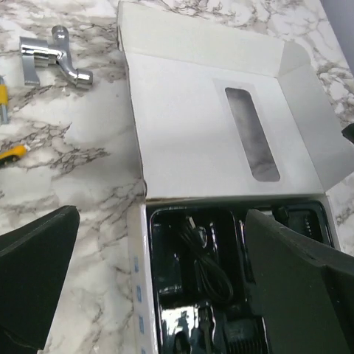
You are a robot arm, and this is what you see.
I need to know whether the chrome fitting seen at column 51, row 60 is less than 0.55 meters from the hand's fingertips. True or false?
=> True.
